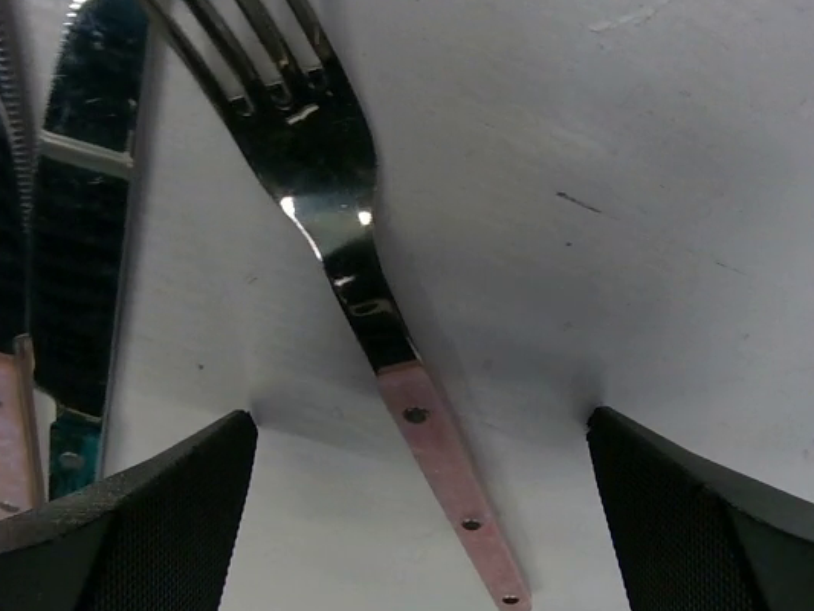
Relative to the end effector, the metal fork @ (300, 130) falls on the left.
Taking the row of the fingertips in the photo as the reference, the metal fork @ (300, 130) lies above it.
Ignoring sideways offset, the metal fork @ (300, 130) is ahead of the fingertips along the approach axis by 1.2 cm.
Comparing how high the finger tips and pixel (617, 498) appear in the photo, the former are higher.
